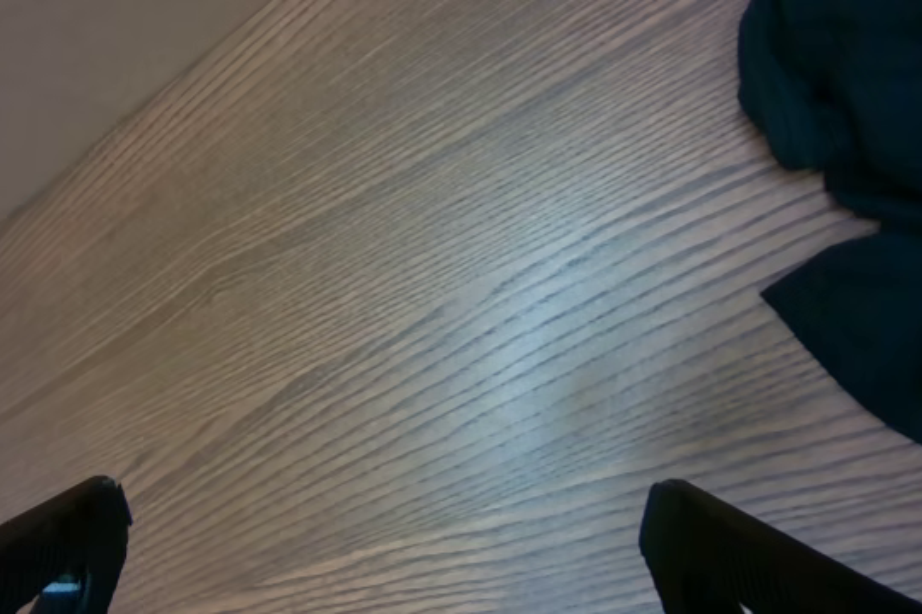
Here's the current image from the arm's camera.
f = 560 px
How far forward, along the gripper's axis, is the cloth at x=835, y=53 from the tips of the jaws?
19.7 centimeters more.
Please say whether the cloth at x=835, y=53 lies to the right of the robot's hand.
yes
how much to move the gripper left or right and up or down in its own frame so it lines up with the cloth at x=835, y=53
It's 19.8 centimeters right and 7.2 centimeters up in the gripper's frame.
